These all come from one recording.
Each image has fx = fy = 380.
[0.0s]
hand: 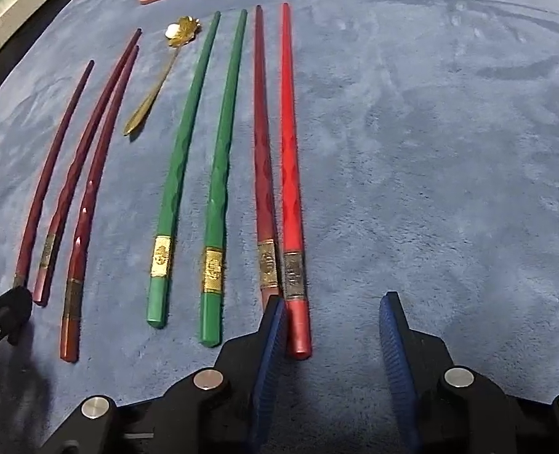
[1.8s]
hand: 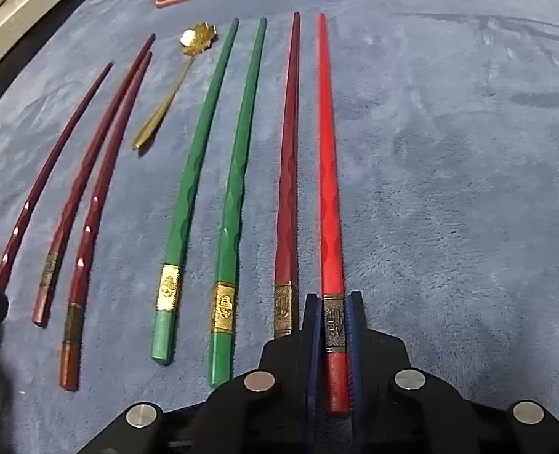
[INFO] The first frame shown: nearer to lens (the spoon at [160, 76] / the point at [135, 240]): The point at [135, 240]
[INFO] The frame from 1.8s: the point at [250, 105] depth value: 19.8 cm
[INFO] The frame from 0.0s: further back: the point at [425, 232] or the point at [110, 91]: The point at [110, 91]
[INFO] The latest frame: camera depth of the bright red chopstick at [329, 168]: 16.0 cm
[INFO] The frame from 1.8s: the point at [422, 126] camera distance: 16.2 cm
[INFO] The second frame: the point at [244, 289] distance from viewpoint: 14.5 cm
